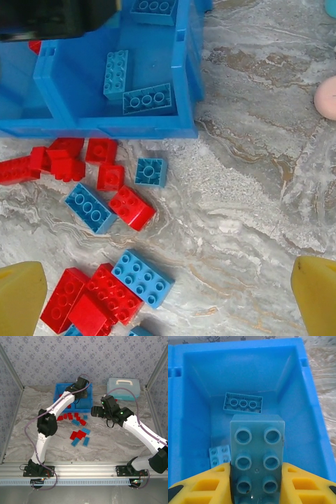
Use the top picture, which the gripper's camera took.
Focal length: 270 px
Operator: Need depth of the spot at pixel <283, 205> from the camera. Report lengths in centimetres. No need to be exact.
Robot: Somewhere near 29 centimetres.
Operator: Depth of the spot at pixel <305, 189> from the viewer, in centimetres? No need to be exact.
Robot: It's 29 centimetres away.
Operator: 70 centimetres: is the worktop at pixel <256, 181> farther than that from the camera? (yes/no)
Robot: No.
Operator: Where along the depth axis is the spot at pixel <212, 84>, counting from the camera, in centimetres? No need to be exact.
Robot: Close to 35 centimetres.
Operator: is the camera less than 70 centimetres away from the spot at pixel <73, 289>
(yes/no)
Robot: Yes.
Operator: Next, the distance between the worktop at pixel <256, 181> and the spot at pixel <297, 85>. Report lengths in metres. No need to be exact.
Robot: Best guess: 0.12 metres.
